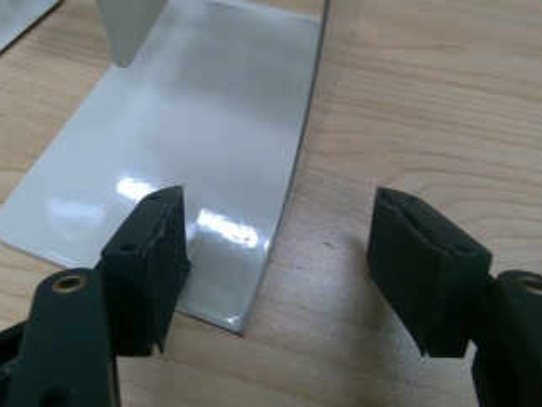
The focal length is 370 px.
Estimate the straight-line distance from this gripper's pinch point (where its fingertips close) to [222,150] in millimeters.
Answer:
34

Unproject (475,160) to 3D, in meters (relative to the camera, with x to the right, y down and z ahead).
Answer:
(0.070, -0.015, 0.131)

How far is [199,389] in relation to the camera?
0.091 metres

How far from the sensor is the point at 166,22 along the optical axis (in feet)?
0.523

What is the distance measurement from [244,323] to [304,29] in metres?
0.127

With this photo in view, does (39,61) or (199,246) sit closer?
(199,246)

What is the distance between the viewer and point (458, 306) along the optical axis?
68 millimetres

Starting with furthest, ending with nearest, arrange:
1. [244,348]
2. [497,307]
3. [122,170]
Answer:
[122,170] > [244,348] > [497,307]

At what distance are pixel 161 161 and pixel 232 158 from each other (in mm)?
24

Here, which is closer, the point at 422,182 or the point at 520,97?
the point at 422,182

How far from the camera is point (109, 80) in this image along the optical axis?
14.1 centimetres

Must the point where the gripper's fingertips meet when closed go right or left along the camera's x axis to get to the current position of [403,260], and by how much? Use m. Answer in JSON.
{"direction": "right", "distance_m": 0.026}

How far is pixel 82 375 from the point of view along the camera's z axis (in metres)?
0.044

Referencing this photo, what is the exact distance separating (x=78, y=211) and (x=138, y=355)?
2.49 inches

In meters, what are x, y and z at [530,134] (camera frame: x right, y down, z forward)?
(0.093, -0.025, 0.138)

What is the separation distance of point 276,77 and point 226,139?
0.122 feet

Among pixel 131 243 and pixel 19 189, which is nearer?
pixel 131 243

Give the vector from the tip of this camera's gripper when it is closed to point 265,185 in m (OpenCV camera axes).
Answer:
(-0.004, -0.012, 0.008)

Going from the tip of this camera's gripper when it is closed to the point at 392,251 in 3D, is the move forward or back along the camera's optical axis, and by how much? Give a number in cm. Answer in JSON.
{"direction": "back", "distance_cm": 2.8}

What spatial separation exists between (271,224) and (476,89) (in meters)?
0.101

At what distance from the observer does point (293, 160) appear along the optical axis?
12.6 centimetres

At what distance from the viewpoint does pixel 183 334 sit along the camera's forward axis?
9.7 centimetres

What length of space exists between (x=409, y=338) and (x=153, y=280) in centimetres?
7.0

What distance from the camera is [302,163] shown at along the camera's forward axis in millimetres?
126

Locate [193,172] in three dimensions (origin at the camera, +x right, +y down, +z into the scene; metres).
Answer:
(-0.026, -0.010, 0.122)

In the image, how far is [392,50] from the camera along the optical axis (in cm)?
15.7

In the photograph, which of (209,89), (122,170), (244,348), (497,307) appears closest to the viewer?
(497,307)
